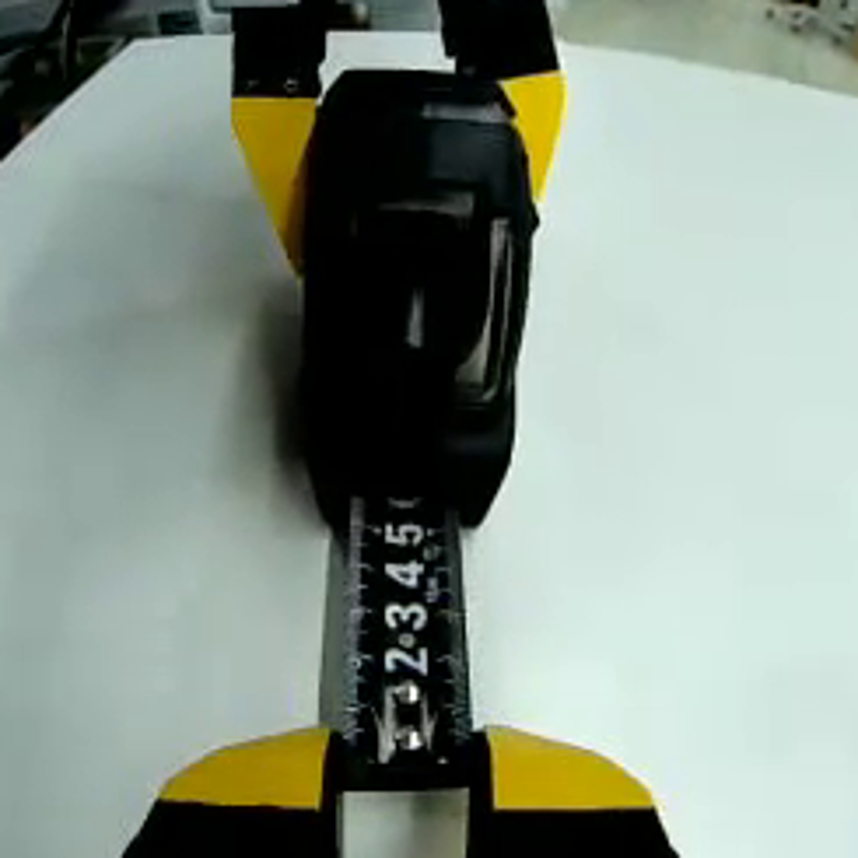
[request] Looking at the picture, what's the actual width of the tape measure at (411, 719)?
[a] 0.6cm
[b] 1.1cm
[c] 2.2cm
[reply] c
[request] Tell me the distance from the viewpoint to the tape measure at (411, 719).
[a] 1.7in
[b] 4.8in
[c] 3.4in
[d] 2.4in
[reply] b
